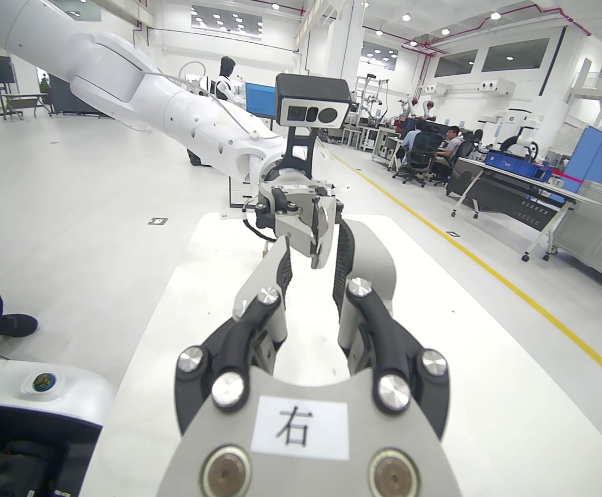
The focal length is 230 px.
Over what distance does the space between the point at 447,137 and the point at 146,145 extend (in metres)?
5.783

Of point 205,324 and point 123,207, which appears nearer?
point 205,324

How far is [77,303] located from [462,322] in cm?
155.0

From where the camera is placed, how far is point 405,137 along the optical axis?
4.586m

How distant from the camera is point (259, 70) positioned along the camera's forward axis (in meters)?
6.155

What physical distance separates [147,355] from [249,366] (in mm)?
323

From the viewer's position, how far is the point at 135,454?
0.195m

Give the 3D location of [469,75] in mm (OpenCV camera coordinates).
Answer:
(4396, -4203, 5466)

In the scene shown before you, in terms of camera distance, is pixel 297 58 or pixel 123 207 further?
pixel 297 58

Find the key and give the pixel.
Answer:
(321, 222)

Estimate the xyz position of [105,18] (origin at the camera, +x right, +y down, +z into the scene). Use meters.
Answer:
(-4.942, -5.461, 4.828)

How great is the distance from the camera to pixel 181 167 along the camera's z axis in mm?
3067

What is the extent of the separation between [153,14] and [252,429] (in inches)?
347.87

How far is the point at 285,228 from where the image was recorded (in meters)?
0.210

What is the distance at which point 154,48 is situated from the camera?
560.8 cm

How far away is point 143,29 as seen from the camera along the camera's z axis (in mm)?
5376

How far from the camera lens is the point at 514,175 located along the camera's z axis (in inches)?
87.74

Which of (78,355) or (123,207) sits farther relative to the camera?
(123,207)
